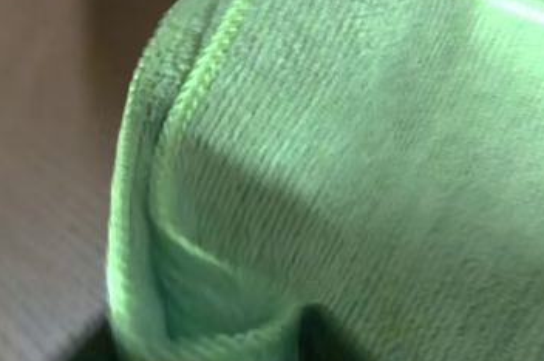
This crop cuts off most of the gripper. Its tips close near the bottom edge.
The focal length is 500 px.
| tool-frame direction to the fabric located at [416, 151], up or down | up |
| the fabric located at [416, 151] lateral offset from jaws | 46 millimetres right |
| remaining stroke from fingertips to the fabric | 33 millimetres |
